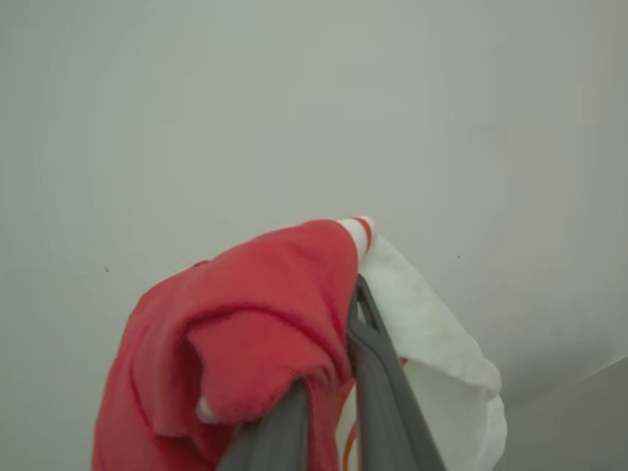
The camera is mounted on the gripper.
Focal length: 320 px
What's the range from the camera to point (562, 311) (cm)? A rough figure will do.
Around 61cm.
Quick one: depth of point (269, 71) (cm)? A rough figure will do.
Around 42cm.
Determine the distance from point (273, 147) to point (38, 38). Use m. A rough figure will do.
Around 0.27m.
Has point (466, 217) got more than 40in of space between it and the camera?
Nope.
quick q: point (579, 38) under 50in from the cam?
Yep.
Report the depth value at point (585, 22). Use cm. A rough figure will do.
Around 51cm.
